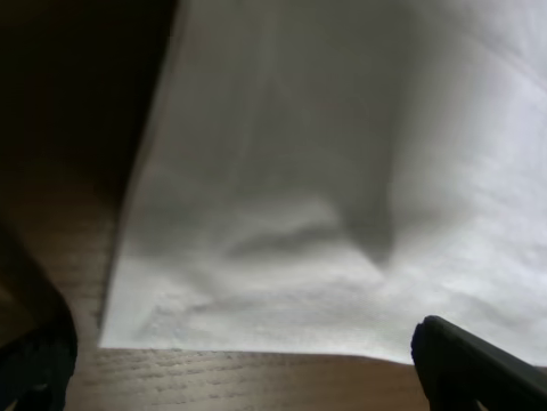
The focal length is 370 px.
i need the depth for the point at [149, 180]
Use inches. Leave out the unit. 3.3
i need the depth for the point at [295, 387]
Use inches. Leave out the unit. 4.8
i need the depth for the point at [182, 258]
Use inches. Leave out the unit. 3.7
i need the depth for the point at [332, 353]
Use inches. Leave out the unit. 4.8
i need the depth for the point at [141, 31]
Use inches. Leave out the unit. 2.9
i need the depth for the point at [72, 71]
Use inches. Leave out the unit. 2.8
